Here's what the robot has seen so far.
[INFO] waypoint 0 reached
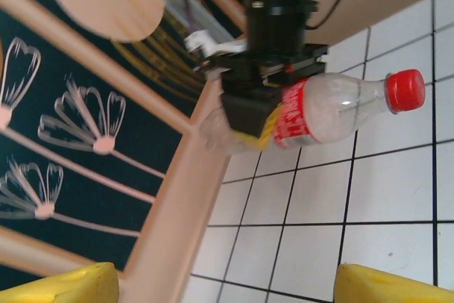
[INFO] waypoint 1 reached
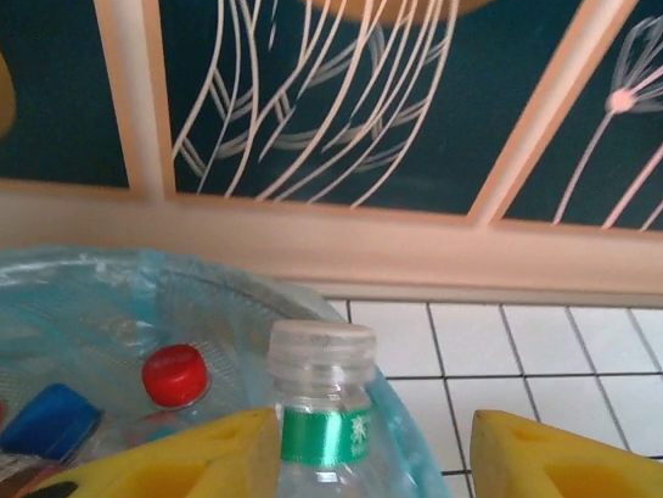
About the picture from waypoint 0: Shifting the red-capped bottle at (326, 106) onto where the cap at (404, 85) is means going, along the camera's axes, 45 millimetres to the right, 8 millimetres up and 35 millimetres back.
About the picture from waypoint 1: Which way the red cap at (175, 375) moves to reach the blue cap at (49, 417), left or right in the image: left.
